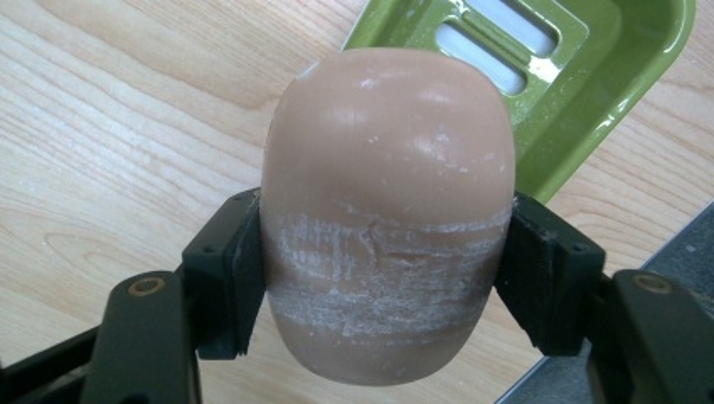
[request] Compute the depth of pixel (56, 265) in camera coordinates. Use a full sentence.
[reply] The camera is separated from pixel (56, 265) by 200 millimetres.
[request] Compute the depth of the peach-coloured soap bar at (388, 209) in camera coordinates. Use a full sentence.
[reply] The camera is separated from the peach-coloured soap bar at (388, 209) by 68 millimetres.
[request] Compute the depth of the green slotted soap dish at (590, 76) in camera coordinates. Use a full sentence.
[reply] The camera is separated from the green slotted soap dish at (590, 76) by 135 millimetres.
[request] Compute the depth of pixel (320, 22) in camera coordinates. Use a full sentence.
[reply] The camera is separated from pixel (320, 22) by 147 millimetres.
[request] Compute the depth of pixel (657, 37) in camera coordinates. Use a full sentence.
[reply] The camera is separated from pixel (657, 37) by 118 millimetres.
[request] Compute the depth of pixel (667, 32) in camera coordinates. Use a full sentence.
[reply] The camera is separated from pixel (667, 32) by 115 millimetres.
